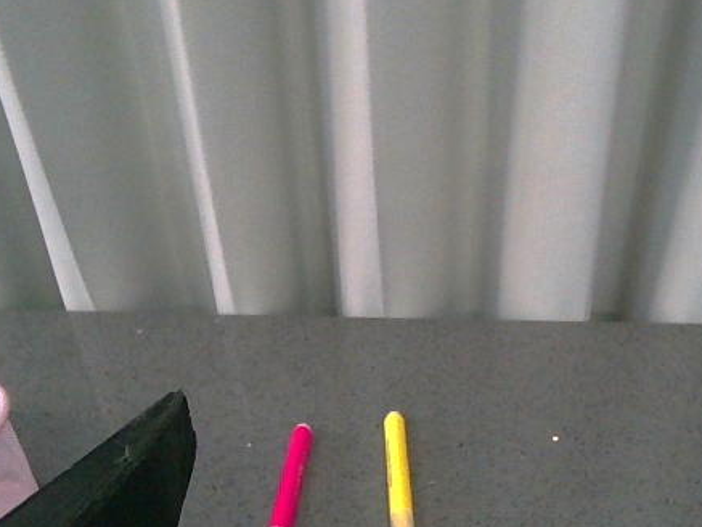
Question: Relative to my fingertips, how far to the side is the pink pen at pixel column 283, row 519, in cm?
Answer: left by 8.1 cm

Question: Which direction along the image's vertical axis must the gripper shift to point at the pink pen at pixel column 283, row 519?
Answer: down

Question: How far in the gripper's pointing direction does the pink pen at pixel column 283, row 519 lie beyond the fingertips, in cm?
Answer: 20.7 cm

